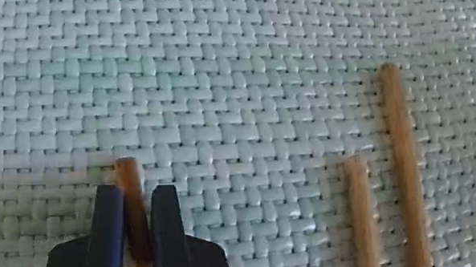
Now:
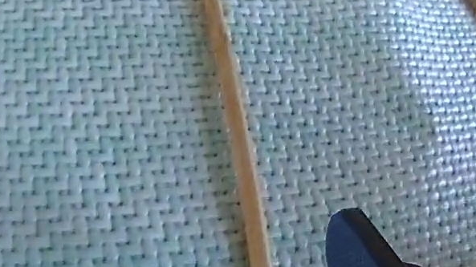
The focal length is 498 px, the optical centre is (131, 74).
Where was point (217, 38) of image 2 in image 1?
out of view
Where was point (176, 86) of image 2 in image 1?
out of view
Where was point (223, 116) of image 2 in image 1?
out of view
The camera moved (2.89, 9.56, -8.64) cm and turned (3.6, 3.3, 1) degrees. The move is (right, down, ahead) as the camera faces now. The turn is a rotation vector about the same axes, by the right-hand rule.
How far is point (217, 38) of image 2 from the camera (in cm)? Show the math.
Match in image 1: out of view, so can't triangulate
Depth by eye ≈ 19.3 cm
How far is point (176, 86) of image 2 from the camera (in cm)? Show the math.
Match in image 1: out of view, so can't triangulate
Depth by eye ≈ 18.3 cm
